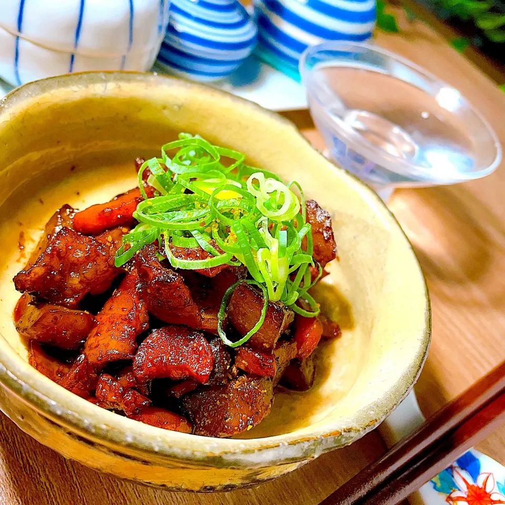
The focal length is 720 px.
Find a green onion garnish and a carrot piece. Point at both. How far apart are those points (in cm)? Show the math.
Green onion garnish: pixel (227, 221), depth ~ 18.1 cm
Carrot piece: pixel (109, 213), depth ~ 19.2 cm
Offset across the image ~ 3.2 cm
Depth offset = 19.2 - 18.1 = 1.1 cm
Total distance = sqrt(offset across the image**2 + depth offset**2) = sqrt(3.2**2 + 1.1**2) = 3.4 cm
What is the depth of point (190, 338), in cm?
17.4
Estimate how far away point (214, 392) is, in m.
0.17
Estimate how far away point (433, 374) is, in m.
0.22
